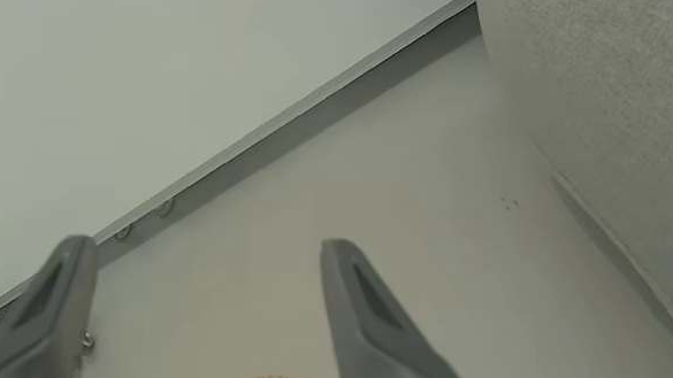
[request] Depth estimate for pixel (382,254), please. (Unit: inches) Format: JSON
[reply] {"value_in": 26.0}
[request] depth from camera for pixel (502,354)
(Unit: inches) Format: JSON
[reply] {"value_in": 21.4}
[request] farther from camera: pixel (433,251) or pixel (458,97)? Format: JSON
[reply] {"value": "pixel (458,97)"}
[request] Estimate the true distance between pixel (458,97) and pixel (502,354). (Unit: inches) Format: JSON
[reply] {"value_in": 13.0}
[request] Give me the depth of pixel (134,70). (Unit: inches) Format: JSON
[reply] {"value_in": 26.4}
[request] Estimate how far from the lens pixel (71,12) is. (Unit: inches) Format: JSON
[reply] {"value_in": 23.7}
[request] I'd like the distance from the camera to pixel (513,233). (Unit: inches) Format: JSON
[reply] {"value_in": 24.1}
